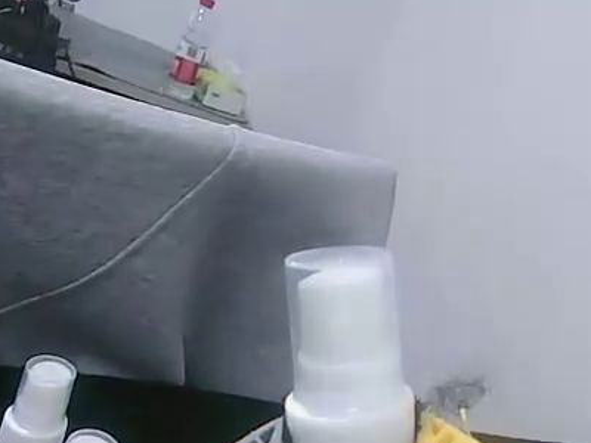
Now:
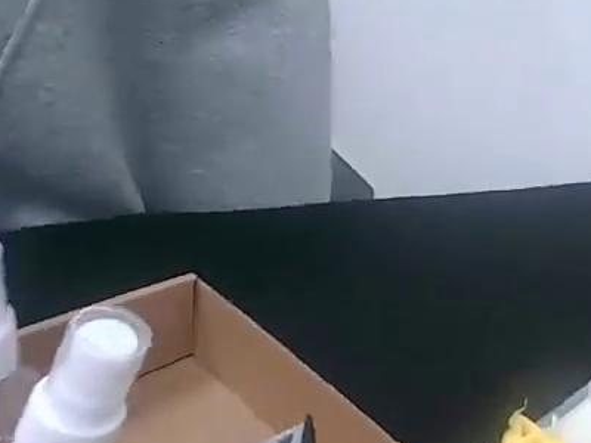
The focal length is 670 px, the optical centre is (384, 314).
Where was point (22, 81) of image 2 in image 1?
[131, 270]
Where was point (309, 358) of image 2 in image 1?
out of view
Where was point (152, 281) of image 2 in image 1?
out of view
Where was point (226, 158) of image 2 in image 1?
[267, 356]
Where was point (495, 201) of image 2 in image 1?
out of view
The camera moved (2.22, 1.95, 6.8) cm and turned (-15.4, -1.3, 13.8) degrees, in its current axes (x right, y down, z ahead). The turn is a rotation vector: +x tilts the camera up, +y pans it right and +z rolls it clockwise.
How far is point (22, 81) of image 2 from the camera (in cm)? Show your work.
Match in image 1: (131, 270)
Lens distortion: small
With the camera's turn undone = (131, 270) rotated by (15.4, 1.3, -13.8) degrees = (112, 148)
Parallax in x = 112 − 22 = 90 px
Pixels from centre = 112 − 384 = -272 px
Depth = (focal length × move right − pixels from centre × move ahead) / parallax = (670 × 2.22 − (-272) × 6.8) / 90 = (1487.4 − (-1849.6)) / 90 = 3337 / 90 = 37.1 cm
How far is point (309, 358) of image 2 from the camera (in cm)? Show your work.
Match in image 1: out of view, so can't triangulate
Depth ≈ 38.4 cm
